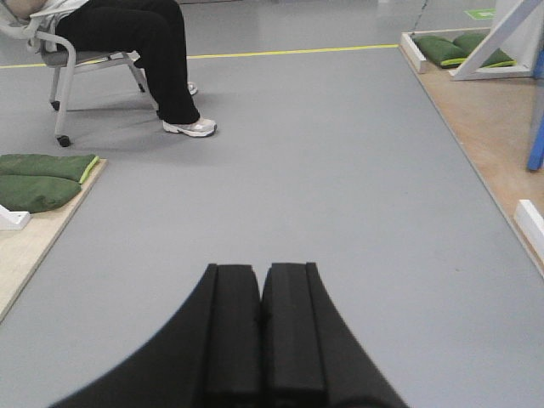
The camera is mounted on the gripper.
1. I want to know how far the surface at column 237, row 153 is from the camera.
1905 mm.
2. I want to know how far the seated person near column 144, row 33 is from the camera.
1758 mm.
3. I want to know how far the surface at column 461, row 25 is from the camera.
3183 mm.
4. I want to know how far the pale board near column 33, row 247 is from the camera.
1458 mm.
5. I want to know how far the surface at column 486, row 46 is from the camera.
2192 mm.
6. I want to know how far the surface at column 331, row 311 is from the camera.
128 mm.
